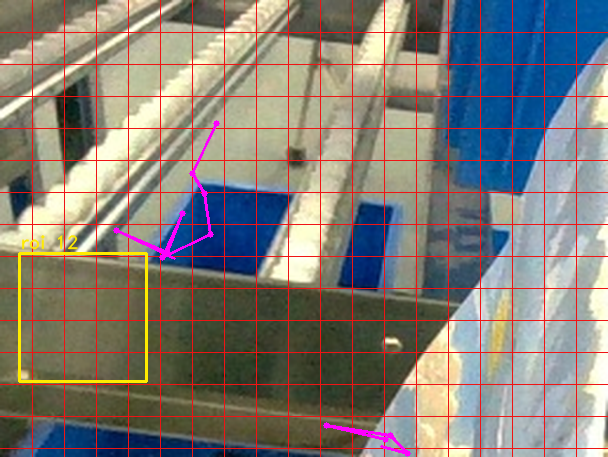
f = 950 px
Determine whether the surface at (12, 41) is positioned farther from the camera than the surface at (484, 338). yes
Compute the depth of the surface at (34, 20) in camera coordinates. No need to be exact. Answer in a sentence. The surface at (34, 20) has a depth from the camera of 104 cm.
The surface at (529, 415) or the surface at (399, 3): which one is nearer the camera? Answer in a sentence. Between the surface at (529, 415) and the surface at (399, 3), the one that comes first in depth is the surface at (529, 415).
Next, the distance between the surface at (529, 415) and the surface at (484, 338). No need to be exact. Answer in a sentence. A straight line from the surface at (529, 415) to the surface at (484, 338) would be 5 cm long.
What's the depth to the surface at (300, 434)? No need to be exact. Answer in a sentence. The surface at (300, 434) appears at a camera distance of 51 cm.
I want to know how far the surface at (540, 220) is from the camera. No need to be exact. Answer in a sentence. By my estimate, the surface at (540, 220) is 10 cm from the camera.
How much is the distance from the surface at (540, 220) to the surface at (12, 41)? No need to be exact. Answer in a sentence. The distance of the surface at (540, 220) from the surface at (12, 41) is about 96 cm.
